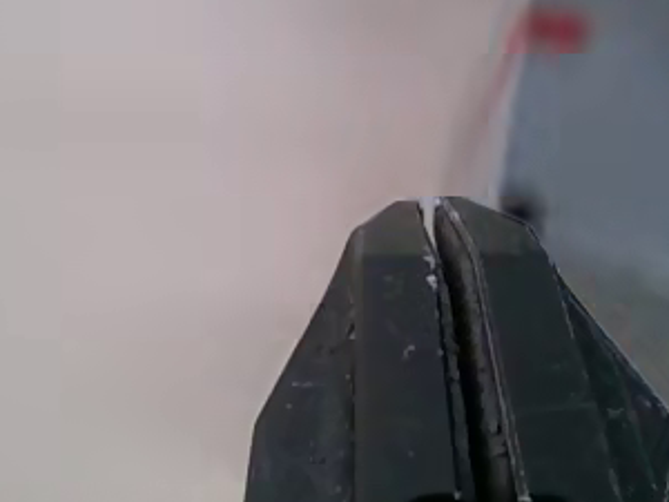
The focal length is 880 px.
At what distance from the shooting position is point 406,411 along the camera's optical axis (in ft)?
0.209

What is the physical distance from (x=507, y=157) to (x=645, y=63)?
34 millimetres

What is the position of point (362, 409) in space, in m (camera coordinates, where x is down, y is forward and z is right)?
(0.011, 0.064, 0.002)

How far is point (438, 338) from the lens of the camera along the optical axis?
0.070m

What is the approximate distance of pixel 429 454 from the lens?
62 millimetres

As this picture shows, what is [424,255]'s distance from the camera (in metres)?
0.080

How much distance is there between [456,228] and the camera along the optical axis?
88 mm

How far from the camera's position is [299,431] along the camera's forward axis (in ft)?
0.215

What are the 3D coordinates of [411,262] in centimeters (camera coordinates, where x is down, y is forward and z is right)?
(0.1, 7.8, 0.7)

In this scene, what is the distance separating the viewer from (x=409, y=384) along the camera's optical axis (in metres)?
0.066

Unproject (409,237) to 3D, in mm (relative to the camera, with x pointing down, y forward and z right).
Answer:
(-1, 85, 7)

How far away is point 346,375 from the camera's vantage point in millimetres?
69

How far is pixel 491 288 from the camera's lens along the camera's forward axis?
73 mm
